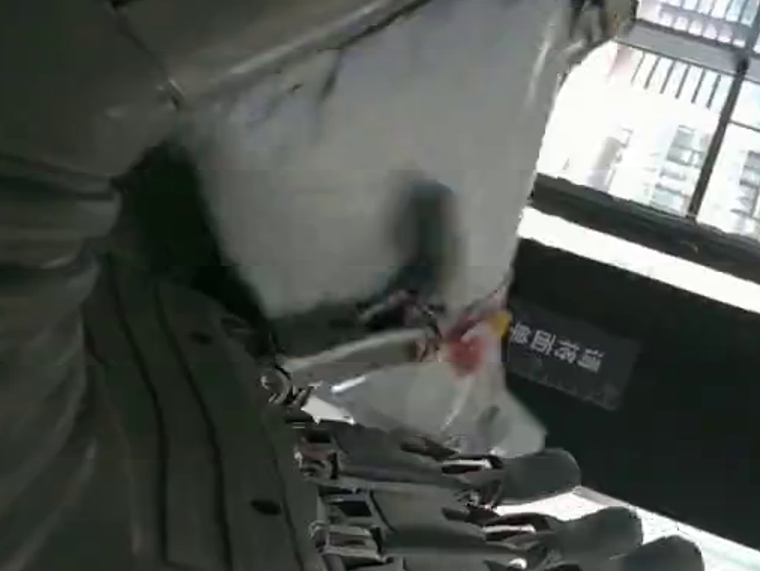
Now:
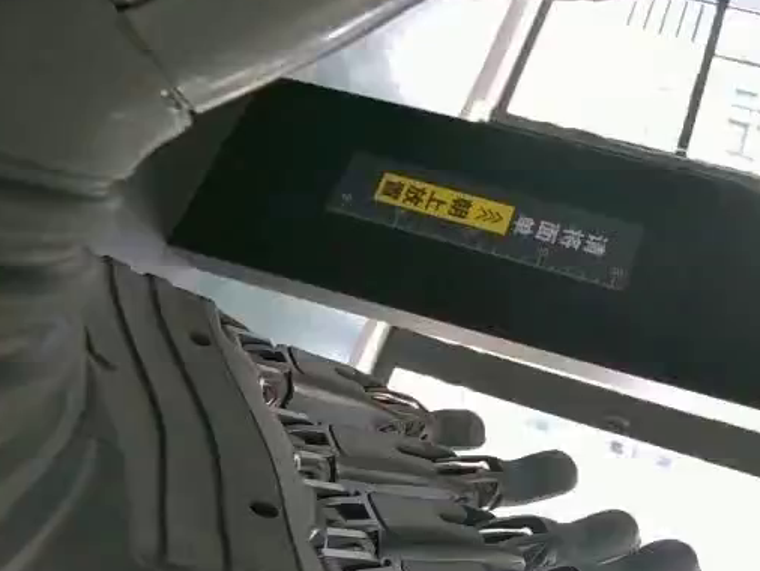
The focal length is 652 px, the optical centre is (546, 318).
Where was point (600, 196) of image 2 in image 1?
[599, 308]
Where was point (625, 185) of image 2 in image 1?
[626, 299]
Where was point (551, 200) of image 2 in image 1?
[551, 309]
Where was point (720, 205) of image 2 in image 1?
[719, 327]
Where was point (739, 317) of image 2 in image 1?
[731, 448]
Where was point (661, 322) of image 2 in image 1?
[652, 446]
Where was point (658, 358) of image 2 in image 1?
[646, 484]
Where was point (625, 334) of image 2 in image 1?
[614, 456]
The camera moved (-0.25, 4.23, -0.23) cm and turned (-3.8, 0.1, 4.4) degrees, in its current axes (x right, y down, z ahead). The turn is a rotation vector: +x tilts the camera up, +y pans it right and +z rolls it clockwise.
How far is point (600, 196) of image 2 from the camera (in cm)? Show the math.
Same point in image 1: (599, 308)
Lens distortion: small
Without the rotation = (599, 308) rotated by (3.8, -0.1, -4.4) degrees = (595, 261)
Parallax in y = 261 - 196 = 65 px
Pixels from centre = 261 - 318 = -57 px
Depth = (focal length × move down - pixels from centre × move ahead) / parallax = (652 × 4.23 - (-57) × (-0.23)) / 65 = (2757.96 - 13.11) / 65 = 2744.85 / 65 = 42.2 cm
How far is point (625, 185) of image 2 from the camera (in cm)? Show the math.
Same point in image 1: (626, 299)
Lens distortion: small
Without the rotation = (626, 299) rotated by (3.8, -0.1, -4.4) degrees = (622, 250)
Parallax in y = 250 - 185 = 65 px
Pixels from centre = 250 - 318 = -68 px
Depth = (focal length × move down - pixels from centre × move ahead) / parallax = (652 × 4.23 - (-68) × (-0.23)) / 65 = (2757.96 - 15.64) / 65 = 2742.32 / 65 = 42.2 cm
